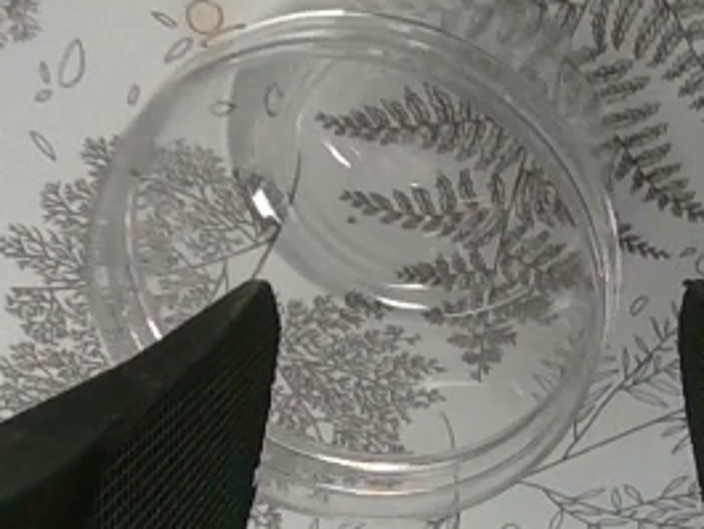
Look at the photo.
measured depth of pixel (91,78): 223 millimetres
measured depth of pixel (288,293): 238 millimetres
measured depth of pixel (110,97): 225 millimetres
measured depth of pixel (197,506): 113 millimetres
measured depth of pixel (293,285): 237 millimetres
